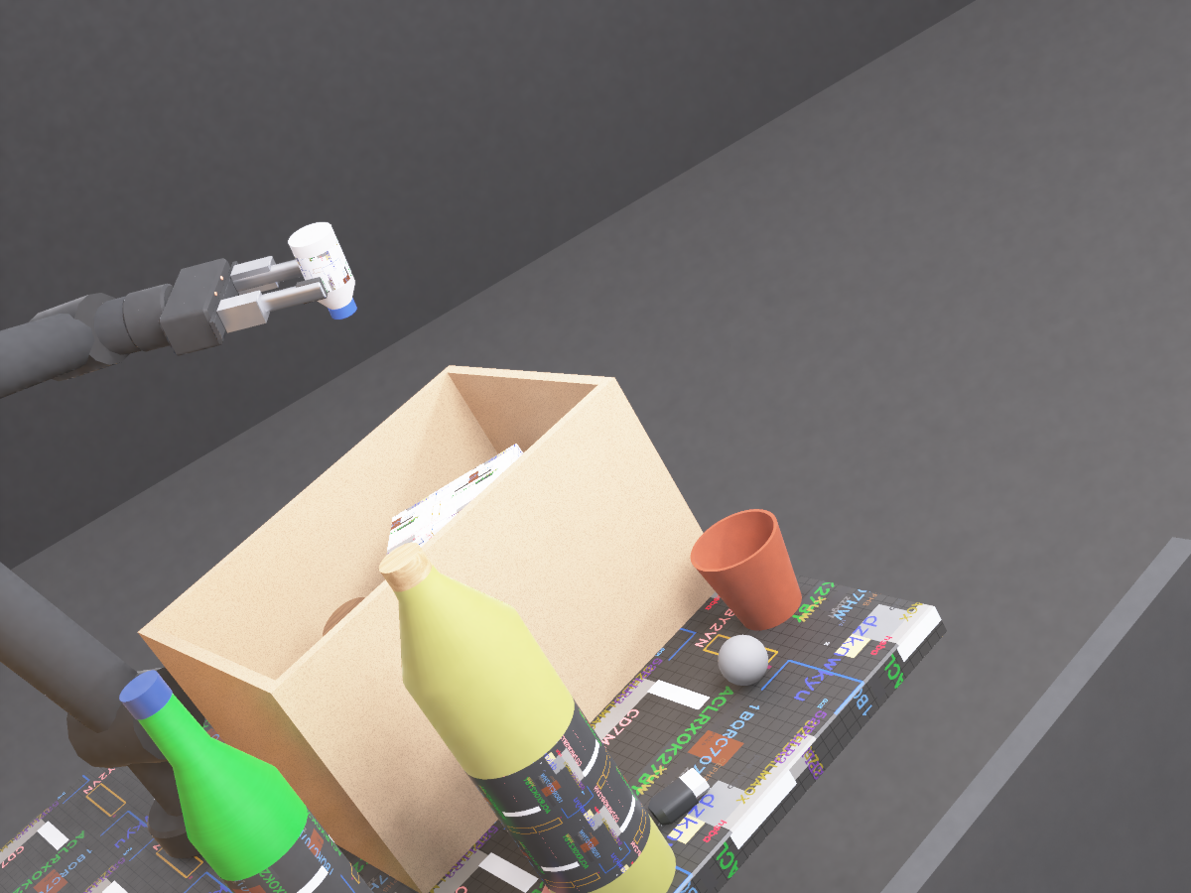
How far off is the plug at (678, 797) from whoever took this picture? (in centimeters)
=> 119
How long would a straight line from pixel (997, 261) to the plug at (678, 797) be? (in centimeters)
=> 210
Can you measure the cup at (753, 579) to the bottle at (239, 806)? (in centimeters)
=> 44
